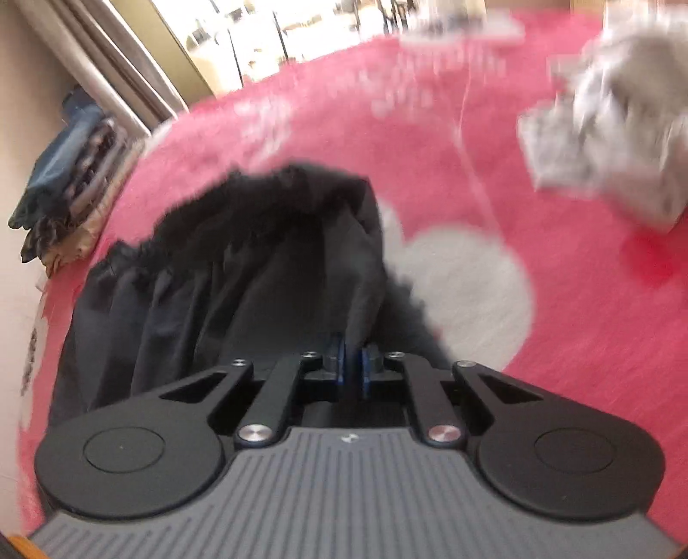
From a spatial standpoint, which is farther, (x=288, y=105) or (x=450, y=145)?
(x=288, y=105)

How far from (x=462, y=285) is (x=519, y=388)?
4.46 inches

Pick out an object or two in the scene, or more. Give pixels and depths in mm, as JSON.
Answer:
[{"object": "crumpled grey-white garment", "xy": [610, 142], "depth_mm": 171}, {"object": "pink blanket", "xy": [580, 323], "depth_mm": 143}, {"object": "dark trousers", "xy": [257, 267], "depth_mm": 189}]

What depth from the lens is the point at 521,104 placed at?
0.806 ft

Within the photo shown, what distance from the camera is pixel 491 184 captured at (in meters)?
0.213

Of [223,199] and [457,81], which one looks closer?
[223,199]

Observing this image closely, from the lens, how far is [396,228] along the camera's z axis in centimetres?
21.6

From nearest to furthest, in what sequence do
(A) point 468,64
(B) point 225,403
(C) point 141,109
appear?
(B) point 225,403, (A) point 468,64, (C) point 141,109

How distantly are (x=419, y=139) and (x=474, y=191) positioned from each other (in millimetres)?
76

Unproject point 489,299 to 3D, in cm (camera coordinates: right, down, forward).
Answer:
(7.8, 1.9, 17.0)

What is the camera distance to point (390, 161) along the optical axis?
25.2cm

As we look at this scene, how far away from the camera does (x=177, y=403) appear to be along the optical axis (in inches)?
2.38

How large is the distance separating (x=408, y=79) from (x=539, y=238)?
0.240 meters

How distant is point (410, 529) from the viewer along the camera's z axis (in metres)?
0.035

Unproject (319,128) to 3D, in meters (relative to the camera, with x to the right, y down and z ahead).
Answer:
(-0.033, -0.141, 0.308)

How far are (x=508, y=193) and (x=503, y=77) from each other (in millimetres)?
176

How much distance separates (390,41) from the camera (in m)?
0.386

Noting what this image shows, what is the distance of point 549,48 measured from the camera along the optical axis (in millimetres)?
286
